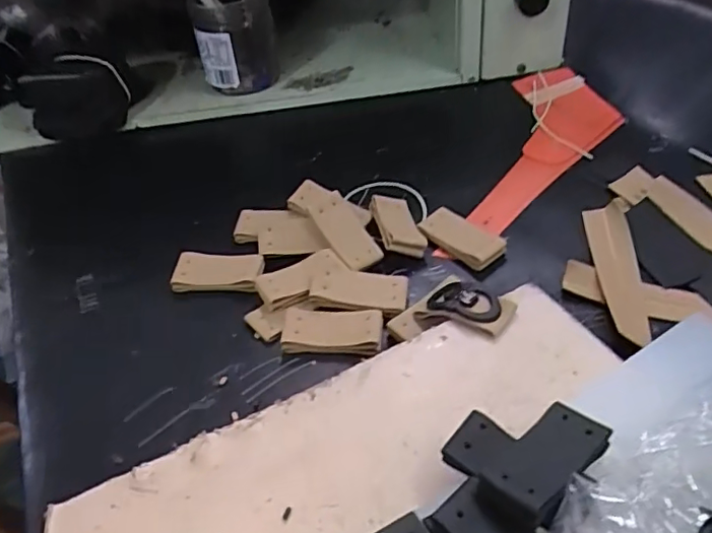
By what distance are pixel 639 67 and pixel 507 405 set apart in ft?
1.403

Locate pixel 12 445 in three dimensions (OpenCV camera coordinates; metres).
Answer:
(-0.574, 0.299, 0.994)

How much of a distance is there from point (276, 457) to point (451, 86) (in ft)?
1.537

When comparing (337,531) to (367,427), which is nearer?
(337,531)

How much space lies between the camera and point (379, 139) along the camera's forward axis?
64.4cm

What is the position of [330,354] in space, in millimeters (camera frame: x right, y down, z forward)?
(-16, 55, 374)

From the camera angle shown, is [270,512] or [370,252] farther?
[370,252]

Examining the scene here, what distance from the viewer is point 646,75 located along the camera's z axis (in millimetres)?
578

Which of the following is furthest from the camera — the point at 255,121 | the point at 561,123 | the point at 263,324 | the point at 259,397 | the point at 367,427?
the point at 255,121

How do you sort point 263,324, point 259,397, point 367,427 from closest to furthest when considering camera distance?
point 367,427, point 259,397, point 263,324

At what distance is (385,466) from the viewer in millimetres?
292

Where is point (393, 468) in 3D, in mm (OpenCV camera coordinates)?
(18, 98, 290)

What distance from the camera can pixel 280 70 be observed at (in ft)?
2.316

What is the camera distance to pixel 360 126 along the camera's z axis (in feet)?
2.097

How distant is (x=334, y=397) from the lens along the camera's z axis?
0.324 meters

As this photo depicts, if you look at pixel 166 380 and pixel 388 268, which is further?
pixel 388 268

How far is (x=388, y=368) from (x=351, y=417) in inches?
1.46

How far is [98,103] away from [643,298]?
502mm

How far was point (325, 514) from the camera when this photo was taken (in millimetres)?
276

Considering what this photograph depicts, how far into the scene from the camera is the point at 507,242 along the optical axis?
43.9 cm

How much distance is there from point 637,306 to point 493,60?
348 millimetres

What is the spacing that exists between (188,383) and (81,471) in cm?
7.5

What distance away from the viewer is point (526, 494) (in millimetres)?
230
